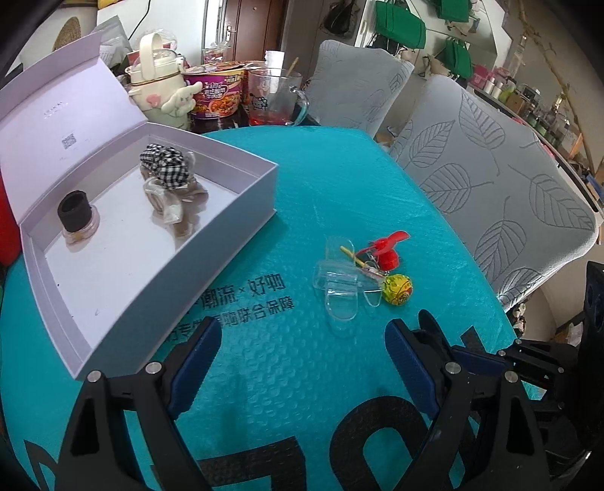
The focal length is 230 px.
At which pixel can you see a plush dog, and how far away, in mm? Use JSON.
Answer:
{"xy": [183, 100], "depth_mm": 246}

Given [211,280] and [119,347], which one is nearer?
[119,347]

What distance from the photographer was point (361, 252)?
21.3cm

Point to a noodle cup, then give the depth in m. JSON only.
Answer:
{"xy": [219, 98], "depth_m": 0.340}

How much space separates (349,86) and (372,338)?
0.73m

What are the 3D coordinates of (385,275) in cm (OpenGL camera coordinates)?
(7.8, -1.8, -20.2)

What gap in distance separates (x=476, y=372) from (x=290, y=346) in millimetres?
146

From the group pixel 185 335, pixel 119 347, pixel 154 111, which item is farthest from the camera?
pixel 154 111

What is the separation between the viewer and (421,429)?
126 mm

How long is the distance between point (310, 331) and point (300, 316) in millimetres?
14

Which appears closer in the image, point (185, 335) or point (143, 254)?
point (185, 335)

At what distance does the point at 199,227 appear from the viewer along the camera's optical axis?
20.3cm

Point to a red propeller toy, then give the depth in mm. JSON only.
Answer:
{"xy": [385, 249], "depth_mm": 196}

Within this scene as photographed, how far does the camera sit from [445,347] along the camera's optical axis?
138 mm

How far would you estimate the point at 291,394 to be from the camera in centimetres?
13.7

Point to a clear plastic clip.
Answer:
(340, 287)

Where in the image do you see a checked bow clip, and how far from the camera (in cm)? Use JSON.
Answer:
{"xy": [166, 170], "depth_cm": 15.2}

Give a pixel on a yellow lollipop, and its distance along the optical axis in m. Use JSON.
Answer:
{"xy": [398, 289], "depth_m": 0.174}

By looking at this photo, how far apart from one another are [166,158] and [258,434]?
0.713ft

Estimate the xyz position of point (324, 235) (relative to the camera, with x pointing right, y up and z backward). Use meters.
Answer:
(0.023, 0.020, -0.224)

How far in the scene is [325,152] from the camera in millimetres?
300

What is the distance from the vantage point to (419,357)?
0.248 feet

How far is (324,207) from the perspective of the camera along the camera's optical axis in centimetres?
24.5
